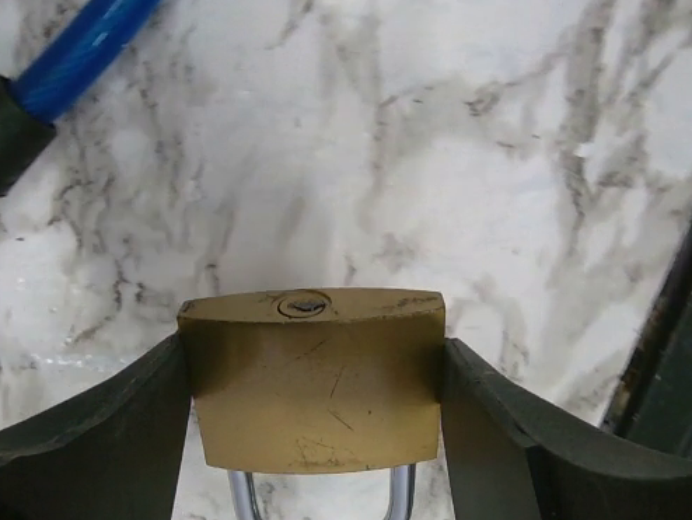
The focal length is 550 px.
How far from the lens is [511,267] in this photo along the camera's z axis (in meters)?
0.223

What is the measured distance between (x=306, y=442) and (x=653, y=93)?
0.188 meters

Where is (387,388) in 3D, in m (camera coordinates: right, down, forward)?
(0.010, 0.032, 0.137)

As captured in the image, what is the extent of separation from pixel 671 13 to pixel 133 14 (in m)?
0.188

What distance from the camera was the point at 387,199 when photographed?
0.194 m

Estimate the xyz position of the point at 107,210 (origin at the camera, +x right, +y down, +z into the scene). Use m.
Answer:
(-0.072, -0.015, 0.164)

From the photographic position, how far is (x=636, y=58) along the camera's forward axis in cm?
20.7

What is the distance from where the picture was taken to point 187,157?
0.166m

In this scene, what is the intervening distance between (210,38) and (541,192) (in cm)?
13.3

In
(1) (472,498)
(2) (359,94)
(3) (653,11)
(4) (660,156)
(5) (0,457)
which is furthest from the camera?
(4) (660,156)

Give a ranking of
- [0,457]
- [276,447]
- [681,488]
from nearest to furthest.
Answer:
[681,488], [0,457], [276,447]

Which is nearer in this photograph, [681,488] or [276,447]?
[681,488]

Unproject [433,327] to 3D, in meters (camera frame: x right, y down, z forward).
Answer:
(0.022, 0.017, 0.135)

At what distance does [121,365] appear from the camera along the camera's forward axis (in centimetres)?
18.2

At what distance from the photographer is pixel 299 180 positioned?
0.593 feet

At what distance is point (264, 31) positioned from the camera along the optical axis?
16.1 cm

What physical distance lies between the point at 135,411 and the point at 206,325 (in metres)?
0.036

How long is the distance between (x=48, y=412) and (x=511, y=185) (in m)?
0.172

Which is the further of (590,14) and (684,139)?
(684,139)

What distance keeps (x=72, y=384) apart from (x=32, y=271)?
0.136 ft

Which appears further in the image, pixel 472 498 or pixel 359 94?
pixel 359 94

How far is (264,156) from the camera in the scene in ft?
0.571

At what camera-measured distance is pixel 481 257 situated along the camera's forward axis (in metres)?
0.216
